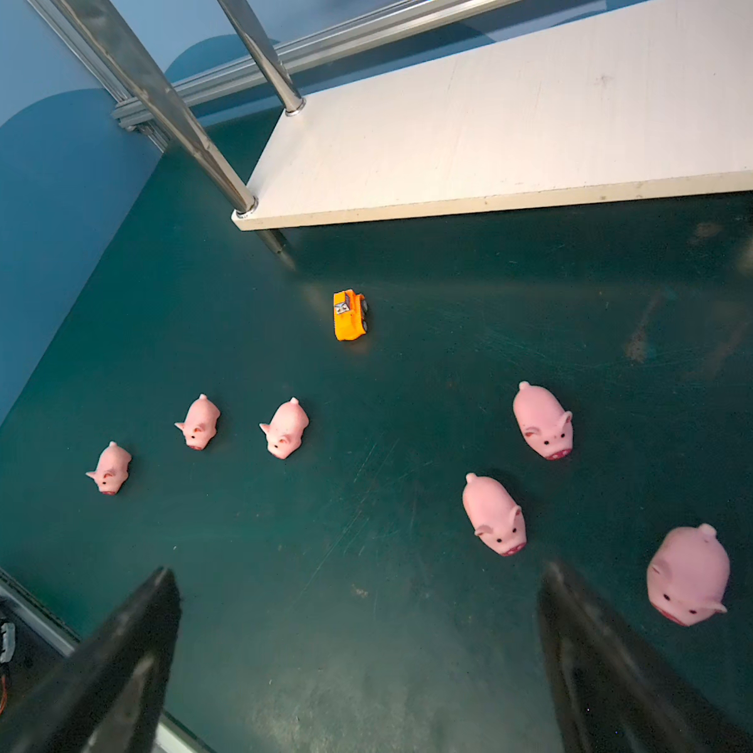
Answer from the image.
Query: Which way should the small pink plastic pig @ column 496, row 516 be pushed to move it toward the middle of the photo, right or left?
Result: Left
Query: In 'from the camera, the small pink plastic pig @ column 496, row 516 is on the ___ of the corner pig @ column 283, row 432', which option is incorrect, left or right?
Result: Left
